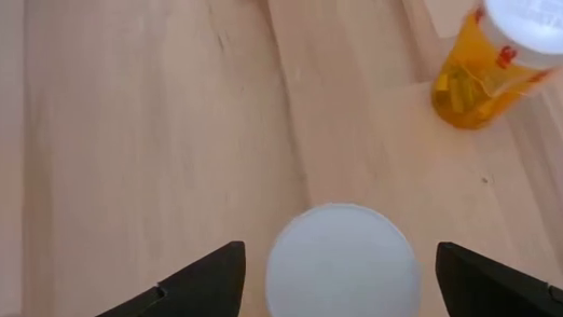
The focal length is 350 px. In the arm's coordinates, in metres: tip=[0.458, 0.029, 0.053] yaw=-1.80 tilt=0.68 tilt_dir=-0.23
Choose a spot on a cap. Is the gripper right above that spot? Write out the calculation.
Cap: pixel (341, 281)
Spot straight below the gripper: (346, 254)
Gap right in the picture: about -0.002 m
Gap up in the picture: about -0.009 m
Picture right, in the arm's axes = (cos(yaw), sin(yaw)) = (cos(-1.80), sin(-1.80)) = (-0.227, -0.974)
Picture up, in the arm's axes = (-sin(yaw), cos(yaw)) = (0.974, -0.227)
Move = gap right * picture right + gap up * picture up = -0.002 * (-0.227, -0.974) + (-0.009) * (0.974, -0.227) = (-0.008, 0.004) m
Target = tip + move = (0.458, 0.029) + (-0.008, 0.004) = (0.450, 0.033) m
Length of the move = sqrt((-0.008)^2 + 0.004^2) = 0.009 m
Lined up (within 0.02 m)? 0.009 < 0.02, so yes
